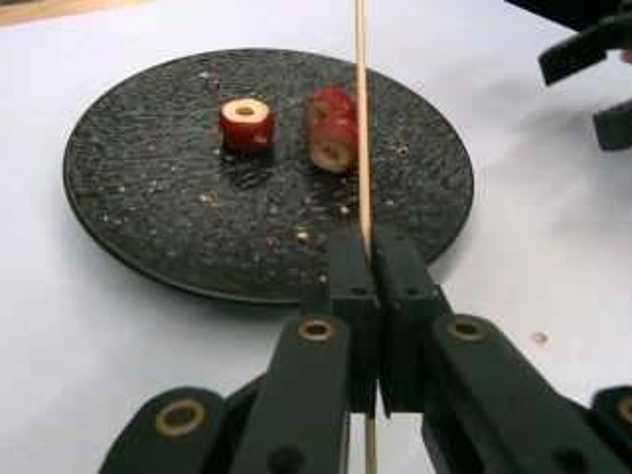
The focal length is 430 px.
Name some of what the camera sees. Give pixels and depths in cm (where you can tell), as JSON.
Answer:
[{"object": "black plate", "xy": [151, 228], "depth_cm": 18.7}, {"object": "wooden skewer", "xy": [360, 119]}]

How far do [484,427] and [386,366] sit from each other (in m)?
0.030

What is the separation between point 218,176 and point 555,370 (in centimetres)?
18.2

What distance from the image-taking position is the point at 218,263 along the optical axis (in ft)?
0.583

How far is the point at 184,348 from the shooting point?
0.557ft

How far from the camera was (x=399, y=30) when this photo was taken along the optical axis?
40.2cm

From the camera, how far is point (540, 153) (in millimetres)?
288

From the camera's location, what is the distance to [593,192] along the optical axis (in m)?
0.264

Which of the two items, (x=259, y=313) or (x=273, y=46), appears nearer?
(x=259, y=313)

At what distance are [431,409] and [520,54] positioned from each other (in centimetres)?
41.2

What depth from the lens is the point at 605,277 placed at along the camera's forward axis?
217 millimetres

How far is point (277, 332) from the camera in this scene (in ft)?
0.586

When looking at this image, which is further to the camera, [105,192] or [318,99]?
[318,99]

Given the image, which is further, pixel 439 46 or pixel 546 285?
pixel 439 46

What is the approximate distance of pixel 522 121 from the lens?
313mm

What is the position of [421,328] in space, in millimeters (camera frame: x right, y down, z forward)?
(19, 16, 76)

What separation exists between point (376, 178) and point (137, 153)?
127 millimetres

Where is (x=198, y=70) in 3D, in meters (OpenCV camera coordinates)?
(-0.075, -0.107, 0.275)
